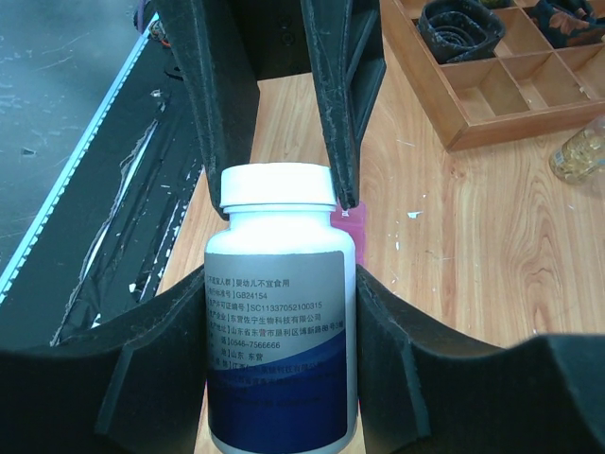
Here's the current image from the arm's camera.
Prompt: How wide does the lid at (x=280, y=183) measure?
Response: ~1.2 centimetres

Prompt: Roughly how long would you say the lid at (x=280, y=183) is?
Response: ~3.4 centimetres

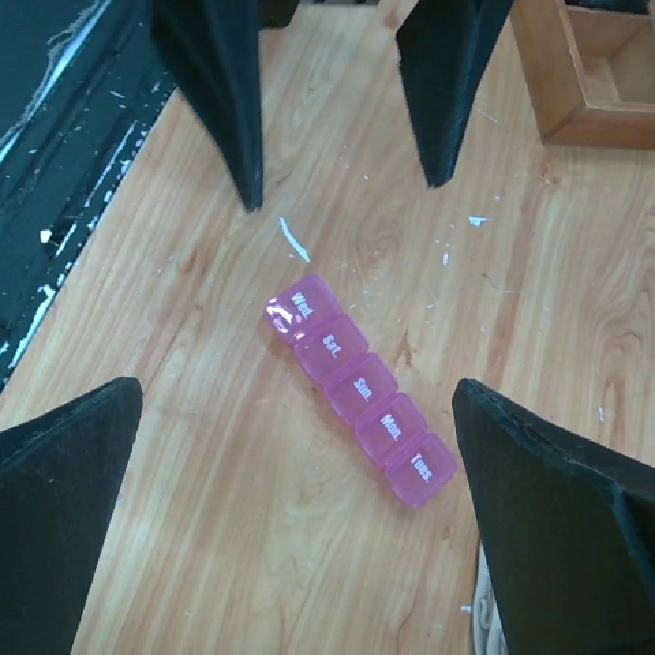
Prompt: How wide does the pink pill organiser strip measure?
Response: ~4.1 centimetres

Prompt: Roughly how long would you say the pink pill organiser strip is?
Response: ~14.2 centimetres

